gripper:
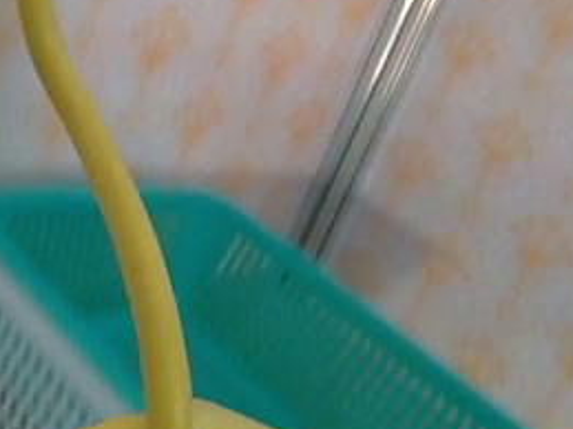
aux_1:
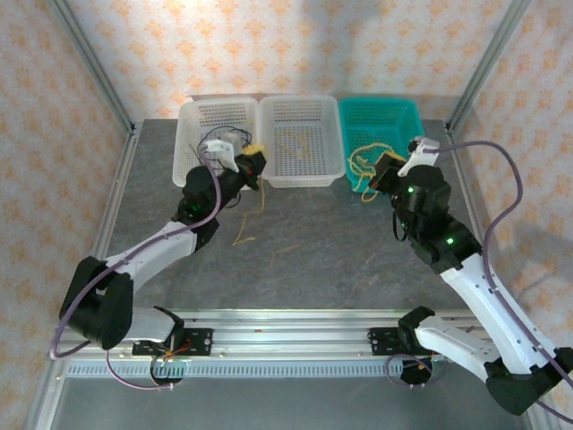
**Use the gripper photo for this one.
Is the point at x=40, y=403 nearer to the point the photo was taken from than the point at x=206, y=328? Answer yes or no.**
yes

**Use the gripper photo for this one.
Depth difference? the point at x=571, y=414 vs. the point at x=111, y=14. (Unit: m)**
0.189 metres

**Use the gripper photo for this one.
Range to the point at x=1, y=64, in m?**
0.544 metres

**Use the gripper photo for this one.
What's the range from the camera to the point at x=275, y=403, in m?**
0.671 metres

